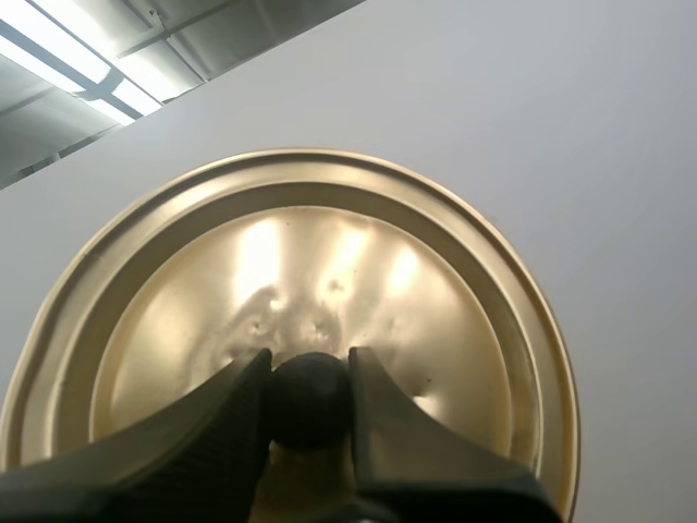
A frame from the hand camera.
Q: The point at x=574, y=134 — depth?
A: 27.4 cm
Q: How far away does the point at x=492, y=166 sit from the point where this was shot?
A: 27.2 cm
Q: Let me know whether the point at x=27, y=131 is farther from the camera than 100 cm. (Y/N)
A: Y
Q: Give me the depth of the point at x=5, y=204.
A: 28.0 cm
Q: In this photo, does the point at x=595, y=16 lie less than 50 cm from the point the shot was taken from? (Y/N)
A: Y
